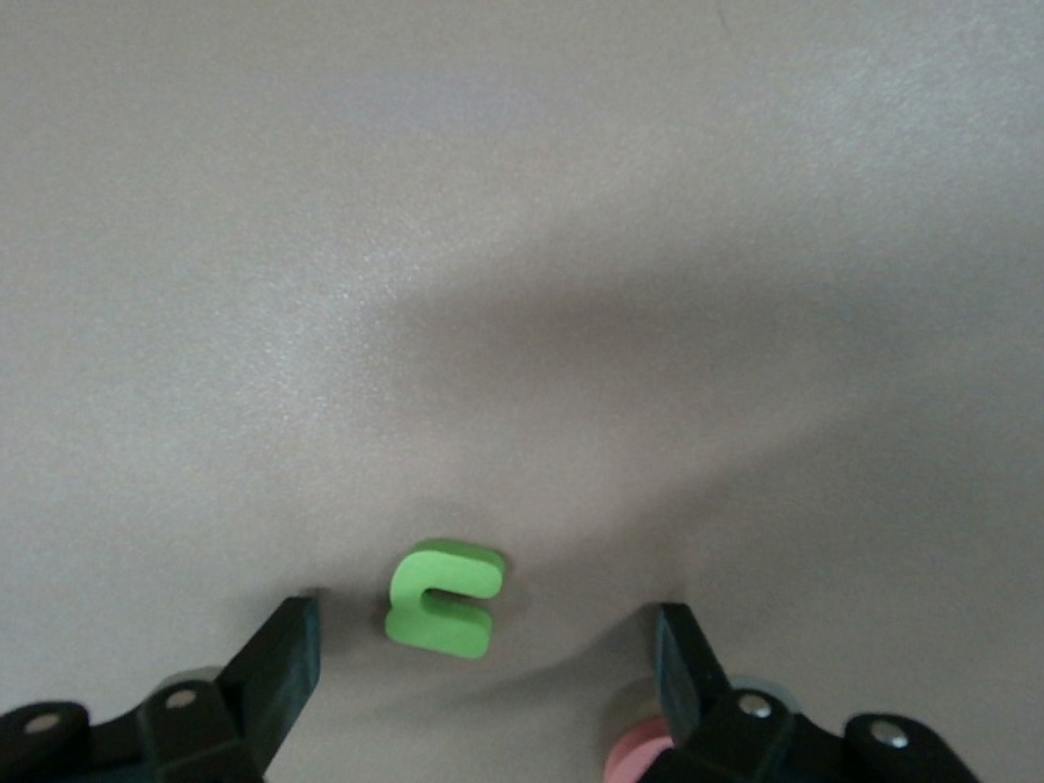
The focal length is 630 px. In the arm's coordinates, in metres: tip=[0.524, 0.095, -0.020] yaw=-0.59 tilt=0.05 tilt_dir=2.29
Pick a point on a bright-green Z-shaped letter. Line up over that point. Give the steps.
Bright-green Z-shaped letter: at (426, 620)
Spot straight below the gripper: (487, 637)
Gap right in the picture ≈ -0.011 m
Gap up in the picture ≈ 0.014 m
Picture right, in the arm's axes = (cos(yaw), sin(yaw)) = (cos(-0.59), sin(-0.59)) = (0.831, -0.556)
Picture up, in the arm's axes = (-sin(yaw), cos(yaw)) = (0.556, 0.831)
Move = gap right × picture right + gap up × picture up = -0.011 × (0.831, -0.556) + 0.014 × (0.556, 0.831) = (-0.001, 0.018) m
Goal = tip + move = (0.524, 0.095) + (-0.001, 0.018) = (0.523, 0.113) m
Length of the move = √((-0.001)² + 0.018²) = 0.018 m
Lined up already (within 0.02 m)? 0.018 < 0.02, so yes
